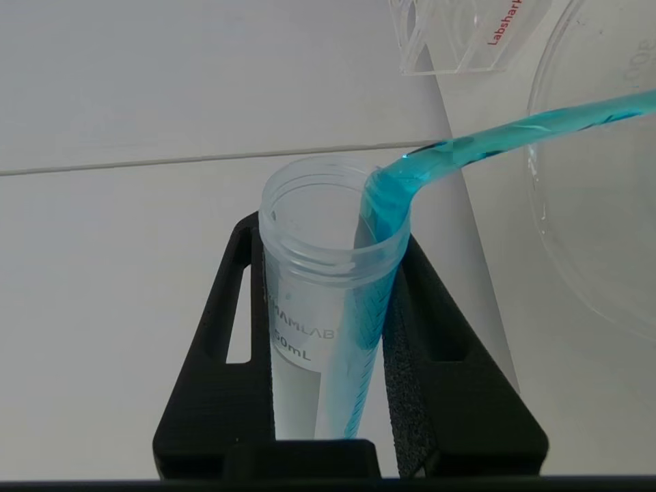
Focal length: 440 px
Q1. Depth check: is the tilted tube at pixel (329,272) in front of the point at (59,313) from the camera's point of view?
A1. Yes

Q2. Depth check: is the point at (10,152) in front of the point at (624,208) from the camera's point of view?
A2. No

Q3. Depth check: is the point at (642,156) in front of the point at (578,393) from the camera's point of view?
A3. Yes

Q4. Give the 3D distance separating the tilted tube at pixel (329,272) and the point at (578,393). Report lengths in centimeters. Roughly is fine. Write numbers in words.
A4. Twenty-eight centimetres

